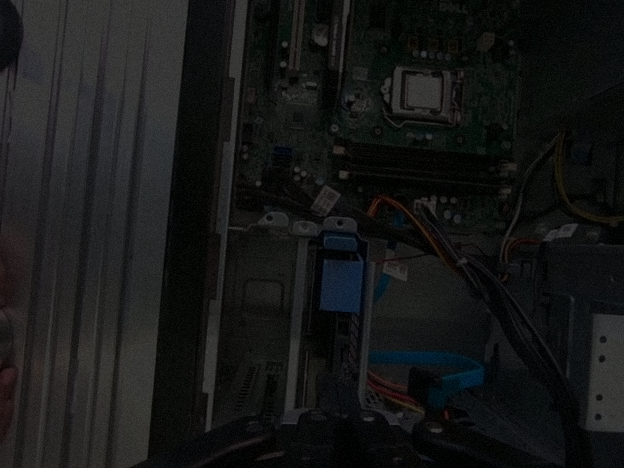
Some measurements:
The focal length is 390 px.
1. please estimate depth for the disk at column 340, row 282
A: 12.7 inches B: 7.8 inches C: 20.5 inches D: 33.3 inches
B
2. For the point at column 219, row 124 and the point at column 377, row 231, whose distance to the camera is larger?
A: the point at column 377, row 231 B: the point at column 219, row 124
A
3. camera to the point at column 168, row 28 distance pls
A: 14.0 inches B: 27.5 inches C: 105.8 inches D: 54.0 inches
A
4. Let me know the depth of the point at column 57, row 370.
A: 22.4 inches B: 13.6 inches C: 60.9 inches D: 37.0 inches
B
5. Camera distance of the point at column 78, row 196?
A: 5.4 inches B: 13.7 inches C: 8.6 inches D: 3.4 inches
B
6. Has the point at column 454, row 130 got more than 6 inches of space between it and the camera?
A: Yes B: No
A
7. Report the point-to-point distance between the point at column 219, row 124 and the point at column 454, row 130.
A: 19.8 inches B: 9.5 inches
B
